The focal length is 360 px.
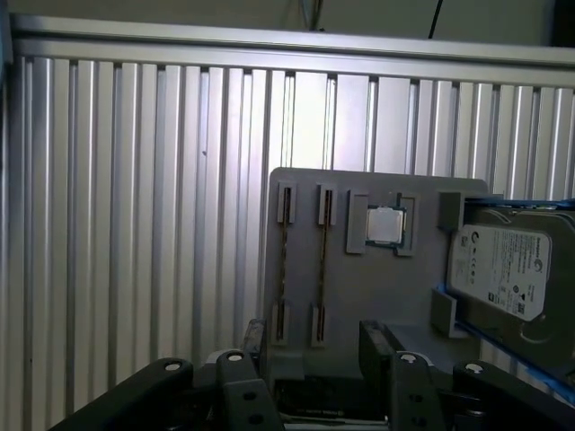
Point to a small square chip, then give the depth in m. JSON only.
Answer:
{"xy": [385, 225], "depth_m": 0.324}

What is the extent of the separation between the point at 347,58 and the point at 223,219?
190 mm

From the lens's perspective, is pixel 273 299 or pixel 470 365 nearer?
pixel 470 365

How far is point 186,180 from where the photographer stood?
331 mm

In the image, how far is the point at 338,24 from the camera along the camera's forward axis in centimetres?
33.9

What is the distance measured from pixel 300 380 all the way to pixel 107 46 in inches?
13.60

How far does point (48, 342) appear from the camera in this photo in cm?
33.7

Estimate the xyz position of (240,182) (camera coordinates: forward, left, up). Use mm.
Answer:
(333, 45, 35)

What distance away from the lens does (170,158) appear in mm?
330

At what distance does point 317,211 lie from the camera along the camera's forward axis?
1.069 ft

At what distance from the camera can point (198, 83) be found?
1.072 feet

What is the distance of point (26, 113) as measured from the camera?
1.059 feet

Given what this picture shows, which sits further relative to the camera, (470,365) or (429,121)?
(429,121)

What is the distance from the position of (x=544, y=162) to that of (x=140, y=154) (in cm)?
38.7

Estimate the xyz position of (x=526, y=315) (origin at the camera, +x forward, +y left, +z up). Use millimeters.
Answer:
(230, -157, -63)

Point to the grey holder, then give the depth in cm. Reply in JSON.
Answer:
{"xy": [359, 297], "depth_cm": 33.5}

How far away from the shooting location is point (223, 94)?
32.8 centimetres

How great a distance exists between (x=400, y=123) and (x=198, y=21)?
0.693ft
